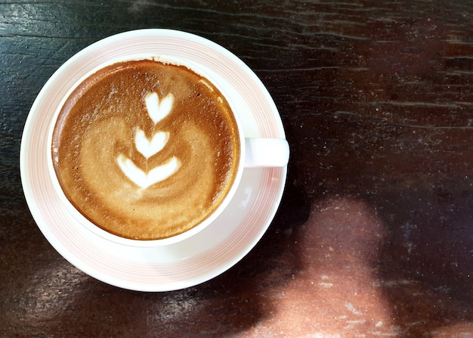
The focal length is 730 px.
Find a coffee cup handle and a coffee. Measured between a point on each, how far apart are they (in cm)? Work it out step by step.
Coffee cup handle: at (266, 152), depth ≈ 37.7 cm
Coffee: at (145, 149), depth ≈ 37.8 cm
Gap across the image ≈ 6.2 cm
Depth gap = 37.8 - 37.7 = 0.1 cm
Straight-line distance = √(gap across the image² + depth gap²) = √(6.2² + 0.1²) = 6.2 cm
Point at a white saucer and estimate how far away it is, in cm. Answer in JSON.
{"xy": [190, 249], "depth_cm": 41.3}
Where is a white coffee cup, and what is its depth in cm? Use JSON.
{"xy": [247, 151], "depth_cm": 37.9}
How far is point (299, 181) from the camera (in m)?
0.454
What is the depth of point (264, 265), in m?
0.452
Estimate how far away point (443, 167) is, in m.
0.461
